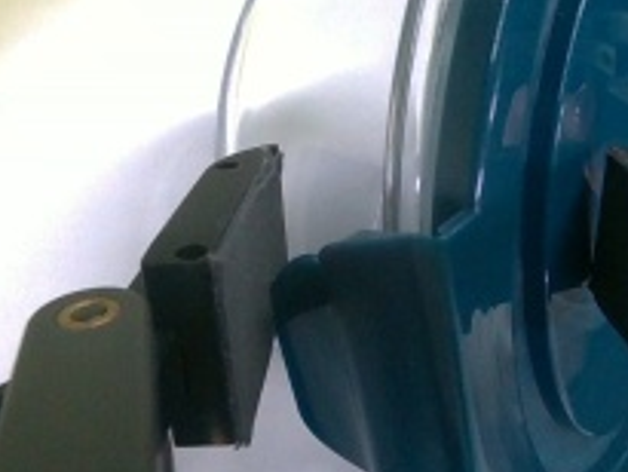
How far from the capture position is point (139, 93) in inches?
6.92

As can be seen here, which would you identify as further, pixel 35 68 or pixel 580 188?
pixel 35 68

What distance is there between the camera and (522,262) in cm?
9.4

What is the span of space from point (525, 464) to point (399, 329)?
0.04 m

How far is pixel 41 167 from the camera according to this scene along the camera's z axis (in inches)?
6.14

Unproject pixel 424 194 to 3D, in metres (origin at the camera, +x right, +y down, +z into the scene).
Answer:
(0.015, -0.006, 0.089)

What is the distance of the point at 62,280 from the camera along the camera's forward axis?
5.95 inches

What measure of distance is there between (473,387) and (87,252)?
0.10m

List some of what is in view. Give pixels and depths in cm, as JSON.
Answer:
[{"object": "dark blue lid", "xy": [531, 197], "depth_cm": 9.2}]

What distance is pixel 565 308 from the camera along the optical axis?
10.4 cm

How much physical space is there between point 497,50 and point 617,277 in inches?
1.63

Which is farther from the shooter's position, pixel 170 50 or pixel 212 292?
pixel 170 50

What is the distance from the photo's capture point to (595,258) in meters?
0.11

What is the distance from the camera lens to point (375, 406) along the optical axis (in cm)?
8.7

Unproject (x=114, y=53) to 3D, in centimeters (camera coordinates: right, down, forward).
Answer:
(-5.0, -4.6, 17.5)

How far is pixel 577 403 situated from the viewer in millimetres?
116
